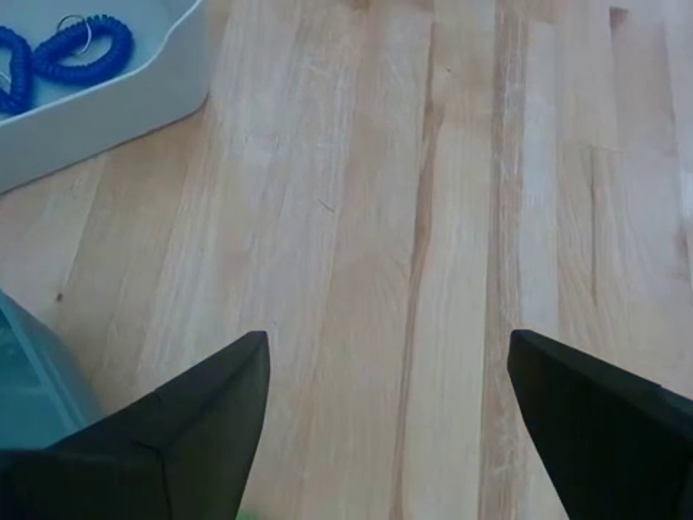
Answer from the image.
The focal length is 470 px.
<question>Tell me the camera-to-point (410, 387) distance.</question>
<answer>~26.0 cm</answer>
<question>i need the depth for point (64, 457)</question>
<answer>~4.1 cm</answer>
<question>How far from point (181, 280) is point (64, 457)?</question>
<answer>~22.9 cm</answer>
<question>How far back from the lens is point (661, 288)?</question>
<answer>~30.3 cm</answer>
